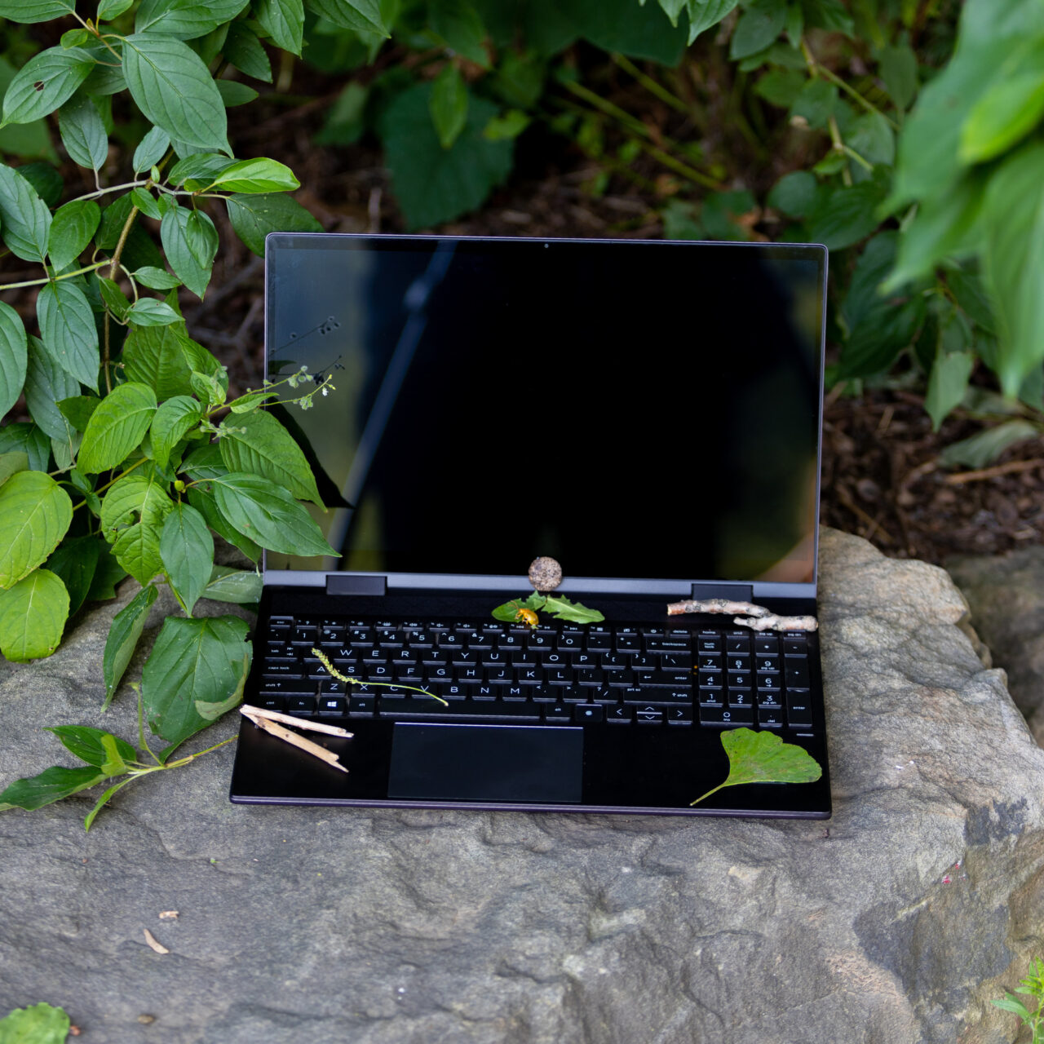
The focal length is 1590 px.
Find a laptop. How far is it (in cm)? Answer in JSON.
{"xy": [519, 476], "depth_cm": 103.6}
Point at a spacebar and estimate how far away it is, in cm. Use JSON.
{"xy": [459, 711], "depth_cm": 95.8}
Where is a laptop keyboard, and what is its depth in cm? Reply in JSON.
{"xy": [536, 674], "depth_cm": 98.1}
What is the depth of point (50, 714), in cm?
99.4
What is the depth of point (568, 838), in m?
0.912
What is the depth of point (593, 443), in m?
1.034
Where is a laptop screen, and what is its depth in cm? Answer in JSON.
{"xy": [555, 402], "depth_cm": 103.1}
